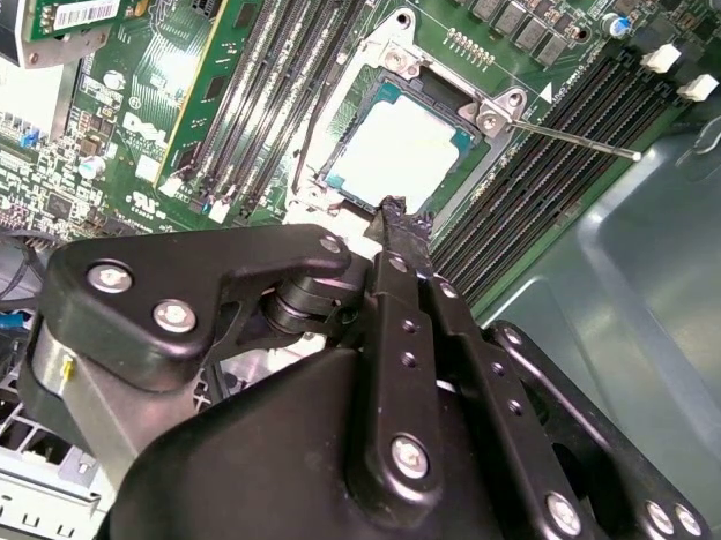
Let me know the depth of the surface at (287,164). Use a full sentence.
The surface at (287,164) appears at a camera distance of 21 centimeters.
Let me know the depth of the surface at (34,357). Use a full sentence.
The surface at (34,357) appears at a camera distance of 8 centimeters.
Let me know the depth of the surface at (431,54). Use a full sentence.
The surface at (431,54) appears at a camera distance of 18 centimeters.
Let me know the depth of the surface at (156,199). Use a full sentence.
The surface at (156,199) appears at a camera distance of 23 centimeters.
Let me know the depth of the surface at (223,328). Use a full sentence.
The surface at (223,328) appears at a camera distance of 10 centimeters.
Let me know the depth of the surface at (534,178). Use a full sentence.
The surface at (534,178) appears at a camera distance of 21 centimeters.
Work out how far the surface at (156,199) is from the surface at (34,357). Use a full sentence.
Taking depth into account, the surface at (156,199) and the surface at (34,357) are 17 centimeters apart.
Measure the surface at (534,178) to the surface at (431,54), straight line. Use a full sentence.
The segment joining the surface at (534,178) and the surface at (431,54) has a length of 7 centimeters.
